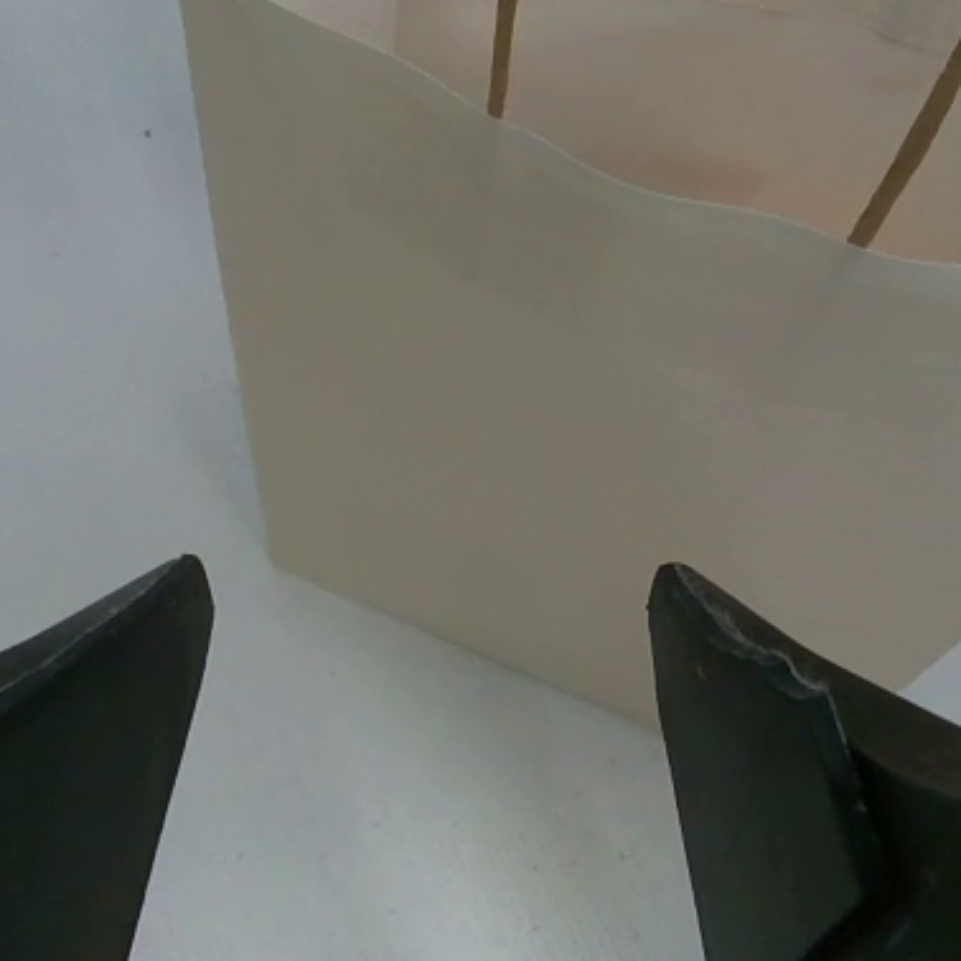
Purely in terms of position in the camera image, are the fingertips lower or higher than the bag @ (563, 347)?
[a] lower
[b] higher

a

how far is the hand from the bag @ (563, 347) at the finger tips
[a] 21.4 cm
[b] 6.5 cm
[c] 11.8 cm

c

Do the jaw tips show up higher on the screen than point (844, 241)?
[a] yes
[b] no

b

